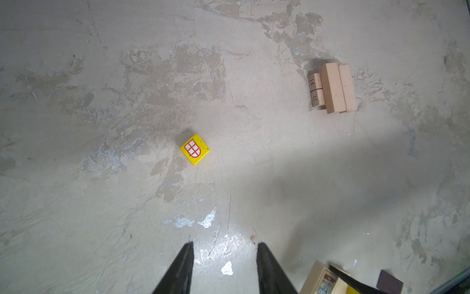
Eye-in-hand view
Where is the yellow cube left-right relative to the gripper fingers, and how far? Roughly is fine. 38 millimetres to the left
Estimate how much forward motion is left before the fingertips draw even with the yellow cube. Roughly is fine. 128 millimetres
